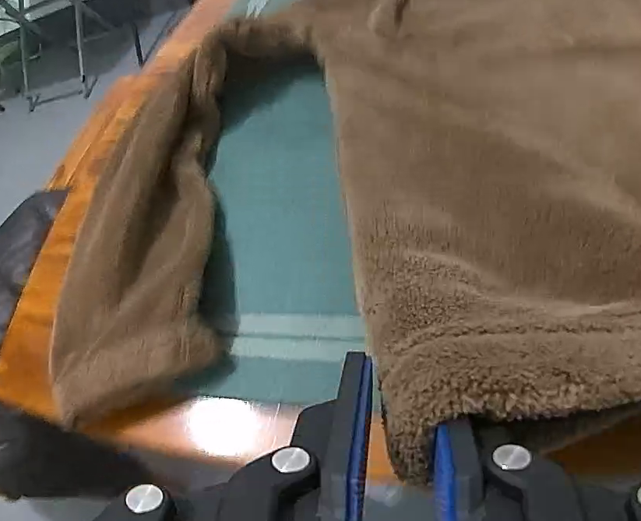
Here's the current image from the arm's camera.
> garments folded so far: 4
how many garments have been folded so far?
4 garments
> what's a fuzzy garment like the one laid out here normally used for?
wearing to keep warm
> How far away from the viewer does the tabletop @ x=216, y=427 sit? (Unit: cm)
23.7cm
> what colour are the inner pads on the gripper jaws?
blue
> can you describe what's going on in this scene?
a fuzzy brown garment is spread out over a wooden table with a green cloth or mat on it. two black gripper jaws are at the bottom of the view, close to the garment's lower edge. some metal legs stand on a grey floor in the background.
